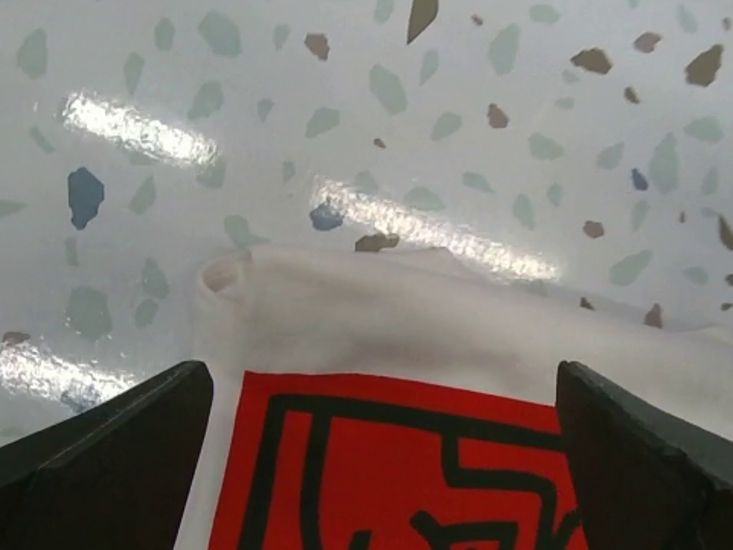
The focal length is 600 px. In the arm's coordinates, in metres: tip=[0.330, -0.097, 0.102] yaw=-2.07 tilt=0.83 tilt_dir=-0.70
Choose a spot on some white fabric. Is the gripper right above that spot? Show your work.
White fabric: pixel (395, 314)
Going straight down, the gripper lands at: (347, 340)
Error right in the picture ≈ 0.016 m
Error up in the picture ≈ 0.010 m
Picture right, in the arm's axes = (cos(yaw), sin(yaw)) = (cos(-2.07), sin(-2.07)) = (-0.479, -0.878)
Picture up, in the arm's axes = (-sin(yaw), cos(yaw)) = (0.878, -0.479)
Move = error right · picture right + error up · picture up = 0.016 · (-0.479, -0.878) + 0.010 · (0.878, -0.479) = (0.001, -0.019) m
Goal = tip + move = (0.330, -0.097) + (0.001, -0.019) = (0.331, -0.116) m
Distance to move = √(0.001² + (-0.019)²) = 0.019 m
Lined up (within 0.02 m)? 0.019 < 0.02, so yes
